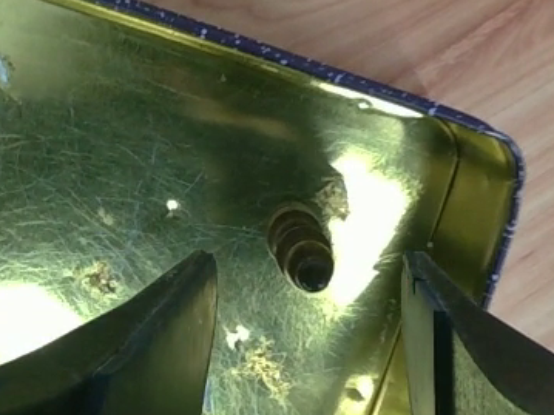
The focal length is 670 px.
What's the depth of pixel x=261, y=116 in this frame? I need it in millimetres.
=> 194
Please tell me the depth of pixel x=364, y=392 as seen from the camera. I need it in millimetres.
=> 212
How much more depth does pixel x=374, y=158 have than pixel x=156, y=371? I need it in millimetres.
=> 96
Pixel x=414, y=292: more than 70 millimeters from the lens or not?
=> yes
Verify: pixel x=110, y=332 has smaller depth from the camera than pixel x=539, y=286.
=> yes
